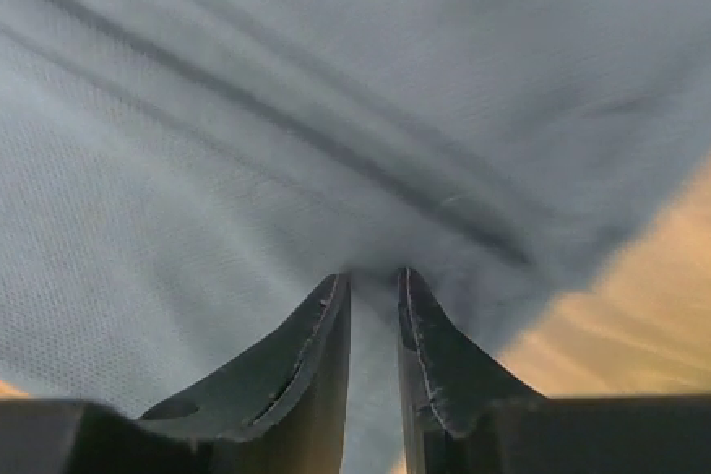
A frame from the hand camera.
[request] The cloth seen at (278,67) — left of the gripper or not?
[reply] Yes.
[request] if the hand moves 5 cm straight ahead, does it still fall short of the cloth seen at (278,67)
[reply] No.
